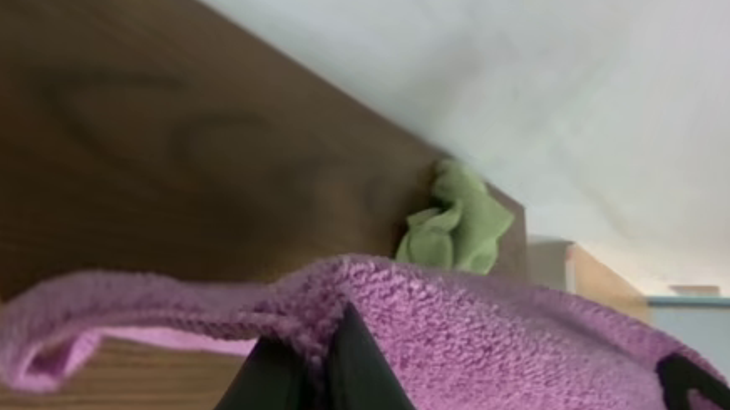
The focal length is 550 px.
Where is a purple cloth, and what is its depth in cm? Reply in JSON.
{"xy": [493, 330], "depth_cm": 14.7}
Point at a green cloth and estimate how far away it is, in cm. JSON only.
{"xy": [454, 233], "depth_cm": 63.4}
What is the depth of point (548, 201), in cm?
93.5
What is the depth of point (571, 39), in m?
0.46
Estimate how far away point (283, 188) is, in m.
0.44
